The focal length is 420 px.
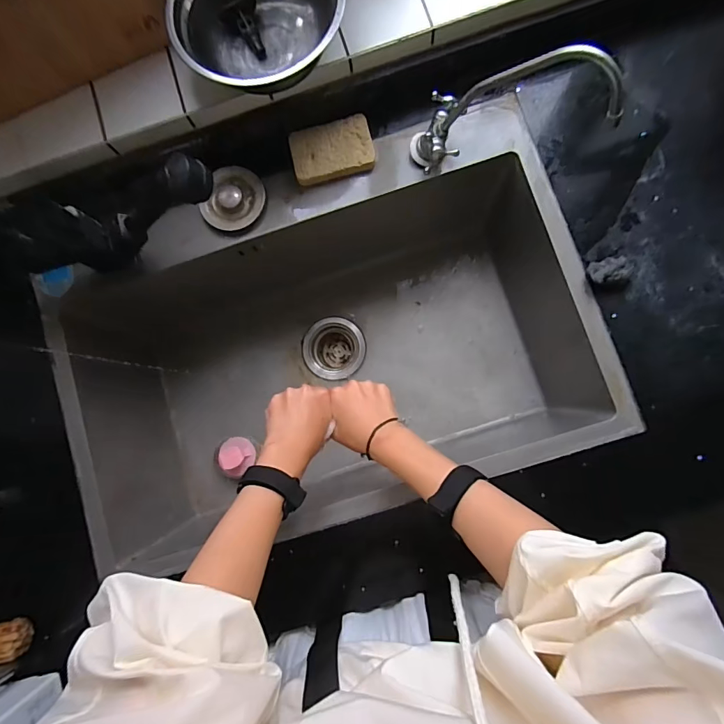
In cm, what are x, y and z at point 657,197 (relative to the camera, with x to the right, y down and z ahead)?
(36.2, -20.1, 51.7)

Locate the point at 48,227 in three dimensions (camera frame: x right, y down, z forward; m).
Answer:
(-0.337, -0.144, 0.453)

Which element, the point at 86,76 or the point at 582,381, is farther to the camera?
the point at 582,381

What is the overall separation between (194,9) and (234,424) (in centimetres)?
57.8

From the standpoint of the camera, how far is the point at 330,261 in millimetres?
731

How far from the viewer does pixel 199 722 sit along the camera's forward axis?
8.72 inches

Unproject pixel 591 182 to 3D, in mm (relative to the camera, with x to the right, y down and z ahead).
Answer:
(284, -222, 521)

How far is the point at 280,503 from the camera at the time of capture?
39.3 cm

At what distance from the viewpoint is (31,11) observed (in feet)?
1.38

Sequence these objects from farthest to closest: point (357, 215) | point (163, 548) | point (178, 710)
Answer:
point (357, 215), point (163, 548), point (178, 710)

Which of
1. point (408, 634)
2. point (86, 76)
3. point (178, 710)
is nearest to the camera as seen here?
point (178, 710)

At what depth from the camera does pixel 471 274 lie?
723 mm

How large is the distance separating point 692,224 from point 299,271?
557 millimetres

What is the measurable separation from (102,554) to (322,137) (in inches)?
23.32

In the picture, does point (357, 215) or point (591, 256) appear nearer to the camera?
point (591, 256)

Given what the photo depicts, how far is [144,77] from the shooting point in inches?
19.92

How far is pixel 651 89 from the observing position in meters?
0.53

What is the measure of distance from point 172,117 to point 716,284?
0.67 meters

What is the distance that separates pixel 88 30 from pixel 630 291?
679 millimetres

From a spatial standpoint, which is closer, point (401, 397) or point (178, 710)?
point (178, 710)

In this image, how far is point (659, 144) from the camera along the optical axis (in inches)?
20.50

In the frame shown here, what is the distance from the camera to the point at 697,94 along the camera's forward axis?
523 mm

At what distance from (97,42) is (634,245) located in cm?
66.7
